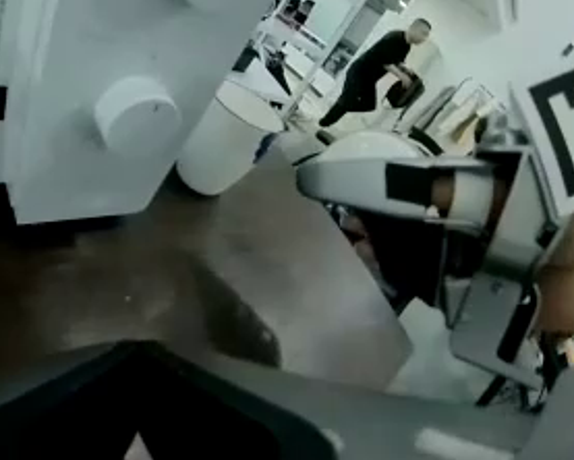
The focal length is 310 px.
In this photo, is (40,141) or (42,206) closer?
(40,141)

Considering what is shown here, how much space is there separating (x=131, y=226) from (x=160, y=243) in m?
0.026

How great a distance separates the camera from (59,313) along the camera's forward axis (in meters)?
0.141

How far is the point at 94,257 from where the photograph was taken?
0.176m

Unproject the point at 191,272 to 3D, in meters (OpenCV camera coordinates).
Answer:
(-0.068, 0.033, 0.228)

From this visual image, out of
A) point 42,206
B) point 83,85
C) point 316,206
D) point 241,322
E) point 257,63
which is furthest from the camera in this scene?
point 257,63

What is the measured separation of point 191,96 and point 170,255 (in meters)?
0.126

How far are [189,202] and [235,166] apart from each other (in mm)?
51

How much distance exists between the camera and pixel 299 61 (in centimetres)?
512.6

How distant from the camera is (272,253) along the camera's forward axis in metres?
0.307

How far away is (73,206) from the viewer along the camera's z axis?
6.00 inches

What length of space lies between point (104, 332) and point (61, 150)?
108mm

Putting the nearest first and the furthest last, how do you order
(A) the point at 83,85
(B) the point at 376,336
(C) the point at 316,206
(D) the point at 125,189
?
1. (A) the point at 83,85
2. (D) the point at 125,189
3. (B) the point at 376,336
4. (C) the point at 316,206

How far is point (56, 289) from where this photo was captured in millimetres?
146

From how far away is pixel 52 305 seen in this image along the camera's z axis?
5.51 inches

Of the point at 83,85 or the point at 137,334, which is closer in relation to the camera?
the point at 83,85

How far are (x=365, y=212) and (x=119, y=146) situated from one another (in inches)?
5.51

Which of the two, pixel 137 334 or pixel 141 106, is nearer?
pixel 141 106

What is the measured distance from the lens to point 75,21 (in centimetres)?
7.8

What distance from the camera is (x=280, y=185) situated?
399 mm

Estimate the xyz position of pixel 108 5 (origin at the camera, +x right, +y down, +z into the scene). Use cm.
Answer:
(-5.5, -8.0, 8.1)

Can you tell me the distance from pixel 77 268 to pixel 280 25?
2252 mm

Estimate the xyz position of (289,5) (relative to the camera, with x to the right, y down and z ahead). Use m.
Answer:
(0.144, -1.606, 2.076)
